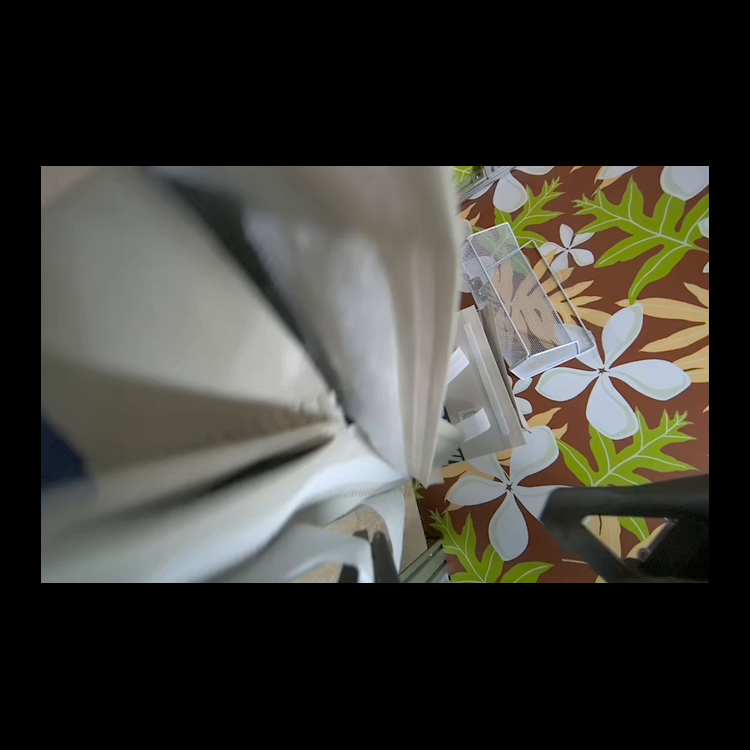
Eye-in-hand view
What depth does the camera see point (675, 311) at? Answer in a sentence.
In this image, the depth of point (675, 311) is roughly 0.547 m.
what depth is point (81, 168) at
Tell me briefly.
Measured from the camera, point (81, 168) is 0.312 m away.
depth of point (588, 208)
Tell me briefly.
Point (588, 208) has a depth from the camera of 0.644 m.
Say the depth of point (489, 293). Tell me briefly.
In camera coordinates, point (489, 293) has a depth of 0.641 m.
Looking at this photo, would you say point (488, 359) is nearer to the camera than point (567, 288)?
Yes
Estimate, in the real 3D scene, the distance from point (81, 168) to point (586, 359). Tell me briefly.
Point (81, 168) and point (586, 359) sit about 0.788 m from each other.
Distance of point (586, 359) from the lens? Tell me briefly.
The picture puts point (586, 359) at a depth of 0.606 m.
